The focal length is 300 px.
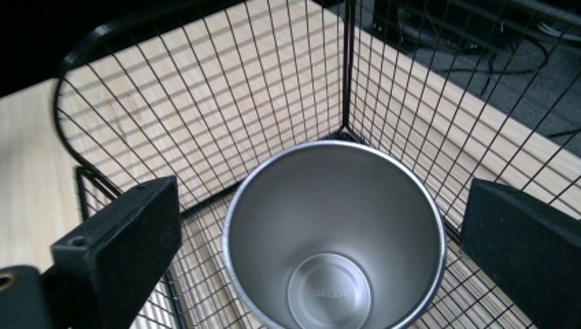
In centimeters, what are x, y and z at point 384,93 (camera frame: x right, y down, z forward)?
(10.4, -7.8, 32.9)

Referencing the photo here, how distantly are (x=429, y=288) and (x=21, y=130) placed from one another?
0.47 metres

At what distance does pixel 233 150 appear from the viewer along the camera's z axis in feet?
1.01

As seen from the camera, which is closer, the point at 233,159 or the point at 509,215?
the point at 509,215

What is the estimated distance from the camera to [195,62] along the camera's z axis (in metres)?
0.41

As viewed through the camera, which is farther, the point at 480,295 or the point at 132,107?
the point at 132,107

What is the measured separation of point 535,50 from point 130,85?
159.6 centimetres

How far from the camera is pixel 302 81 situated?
35.6 cm

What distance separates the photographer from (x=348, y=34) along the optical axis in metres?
0.22

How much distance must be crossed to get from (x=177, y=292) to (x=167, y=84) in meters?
0.27

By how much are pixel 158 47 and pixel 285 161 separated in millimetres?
401

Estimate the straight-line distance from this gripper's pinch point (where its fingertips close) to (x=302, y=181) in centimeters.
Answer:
3.8

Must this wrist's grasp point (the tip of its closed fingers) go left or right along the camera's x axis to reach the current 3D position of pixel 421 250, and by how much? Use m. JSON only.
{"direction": "right", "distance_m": 0.047}

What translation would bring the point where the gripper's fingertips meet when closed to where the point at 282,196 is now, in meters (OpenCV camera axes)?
(-0.012, 0.010, 0.037)

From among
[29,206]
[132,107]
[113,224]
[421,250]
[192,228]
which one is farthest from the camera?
[132,107]

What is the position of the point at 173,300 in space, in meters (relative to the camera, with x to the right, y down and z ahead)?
(-0.086, 0.101, 0.219)

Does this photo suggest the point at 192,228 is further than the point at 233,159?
No

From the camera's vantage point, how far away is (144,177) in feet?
0.98

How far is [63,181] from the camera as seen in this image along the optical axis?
0.31m

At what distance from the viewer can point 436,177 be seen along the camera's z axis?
0.841 ft

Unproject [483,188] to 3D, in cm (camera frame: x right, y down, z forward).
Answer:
(5.3, 0.7, 8.2)

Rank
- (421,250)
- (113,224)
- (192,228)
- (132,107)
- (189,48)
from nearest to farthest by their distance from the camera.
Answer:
(113,224) < (421,250) < (192,228) < (132,107) < (189,48)

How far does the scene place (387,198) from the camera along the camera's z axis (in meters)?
0.14

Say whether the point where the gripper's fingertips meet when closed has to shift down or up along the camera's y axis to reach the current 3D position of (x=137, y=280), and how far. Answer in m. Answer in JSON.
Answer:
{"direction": "down", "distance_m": 0.020}

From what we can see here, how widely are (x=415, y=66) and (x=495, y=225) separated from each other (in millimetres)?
316

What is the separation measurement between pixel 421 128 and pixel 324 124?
0.10 meters

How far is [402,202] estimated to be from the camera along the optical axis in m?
0.14
